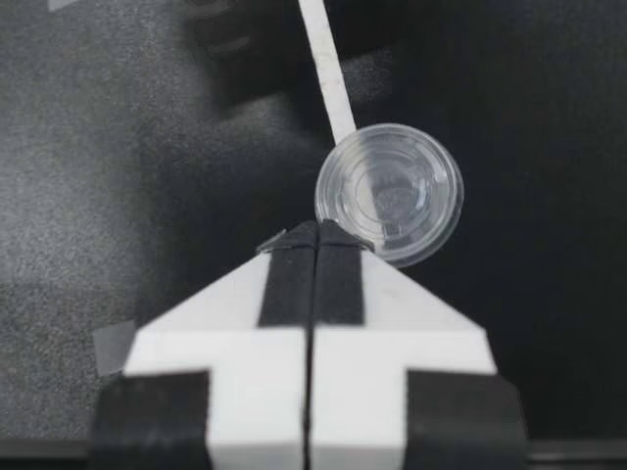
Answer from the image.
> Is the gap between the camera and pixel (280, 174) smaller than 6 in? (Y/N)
N
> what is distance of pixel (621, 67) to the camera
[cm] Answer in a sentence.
In camera coordinates, pixel (621, 67) has a depth of 21.8 cm.
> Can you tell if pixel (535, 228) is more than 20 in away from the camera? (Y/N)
N
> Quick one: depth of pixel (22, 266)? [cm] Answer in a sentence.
The range from the camera to pixel (22, 266) is 26.3 cm.
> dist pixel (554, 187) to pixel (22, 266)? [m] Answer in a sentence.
distance from pixel (554, 187) to pixel (22, 266) is roughly 0.213 m
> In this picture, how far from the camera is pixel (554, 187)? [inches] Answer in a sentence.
From the lens, pixel (554, 187) is about 8.5 in away.
